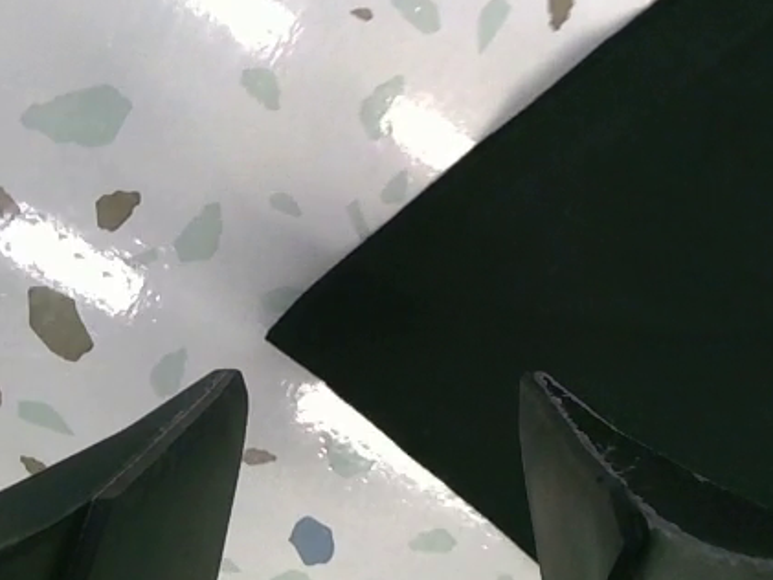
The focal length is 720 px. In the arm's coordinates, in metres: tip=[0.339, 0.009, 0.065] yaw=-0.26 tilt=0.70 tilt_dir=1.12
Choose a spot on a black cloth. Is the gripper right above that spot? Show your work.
Black cloth: pixel (728, 232)
Going straight down, the gripper lands at: (358, 333)
Gap right in the image: about 0.108 m
Gap up in the image: about 0.027 m
Image right, in the arm's axes = (cos(yaw), sin(yaw)) = (cos(-0.26), sin(-0.26)) = (0.966, -0.257)
Image up, in the arm's axes = (-sin(yaw), cos(yaw)) = (0.257, 0.966)
Move = gap right * image right + gap up * image up = 0.108 * (0.966, -0.257) + 0.027 * (0.257, 0.966) = (0.111, -0.002) m
New position = tip + move = (0.339, 0.009) + (0.111, -0.002) = (0.450, 0.007) m
Distance to move = sqrt(0.111^2 + (-0.002)^2) = 0.111 m
Lined up (within 0.02 m)? 0.111 >= 0.02, so no
